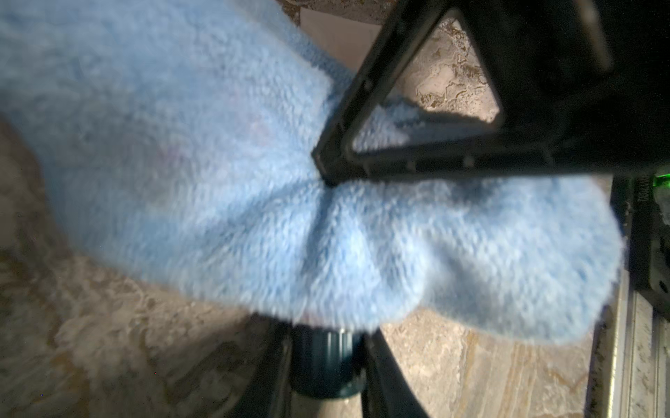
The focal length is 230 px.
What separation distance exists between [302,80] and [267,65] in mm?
12

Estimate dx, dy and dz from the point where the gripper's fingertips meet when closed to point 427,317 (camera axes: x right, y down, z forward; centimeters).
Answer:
(5.0, 0.6, 2.6)

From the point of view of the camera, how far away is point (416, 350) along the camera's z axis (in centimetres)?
11.5

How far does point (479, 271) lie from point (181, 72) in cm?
9.6

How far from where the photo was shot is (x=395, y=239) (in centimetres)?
6.9

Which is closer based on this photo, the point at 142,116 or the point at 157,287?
the point at 142,116

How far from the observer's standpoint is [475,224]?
60 mm

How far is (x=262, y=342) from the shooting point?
0.312 feet

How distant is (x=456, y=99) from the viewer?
163mm

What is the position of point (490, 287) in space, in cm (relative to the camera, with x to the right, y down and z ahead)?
(4.1, 2.1, 6.0)

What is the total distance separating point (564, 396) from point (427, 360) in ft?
0.336

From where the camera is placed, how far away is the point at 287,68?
7.8cm

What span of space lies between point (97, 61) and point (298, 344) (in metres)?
0.095

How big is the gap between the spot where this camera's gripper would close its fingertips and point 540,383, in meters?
0.138

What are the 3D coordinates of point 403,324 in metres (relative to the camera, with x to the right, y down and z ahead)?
(0.035, 0.057, 0.115)

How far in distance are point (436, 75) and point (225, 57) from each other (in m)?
0.144

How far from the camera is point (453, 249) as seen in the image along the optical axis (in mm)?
62

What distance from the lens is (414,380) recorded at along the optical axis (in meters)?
0.112

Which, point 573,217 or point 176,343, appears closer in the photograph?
point 573,217

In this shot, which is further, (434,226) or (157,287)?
(157,287)

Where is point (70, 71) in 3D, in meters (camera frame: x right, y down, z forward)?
(-0.066, -0.031, 0.059)

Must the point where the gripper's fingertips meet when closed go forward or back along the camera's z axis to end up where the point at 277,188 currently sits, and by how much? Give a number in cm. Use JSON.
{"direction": "back", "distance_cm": 2.2}

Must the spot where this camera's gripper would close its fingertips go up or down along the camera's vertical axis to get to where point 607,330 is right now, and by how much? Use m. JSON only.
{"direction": "down", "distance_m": 0.036}

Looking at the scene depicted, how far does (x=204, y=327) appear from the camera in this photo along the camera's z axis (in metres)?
0.090
